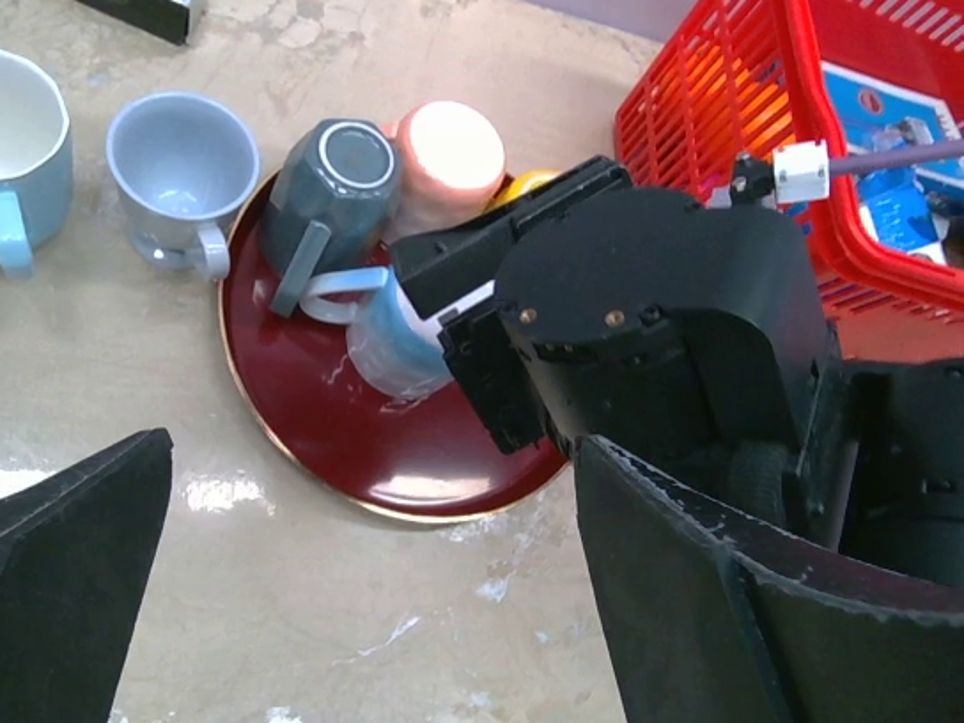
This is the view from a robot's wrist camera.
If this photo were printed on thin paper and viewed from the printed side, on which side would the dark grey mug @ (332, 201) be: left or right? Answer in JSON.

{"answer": "left"}

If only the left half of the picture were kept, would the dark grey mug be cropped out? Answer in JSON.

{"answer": "no"}

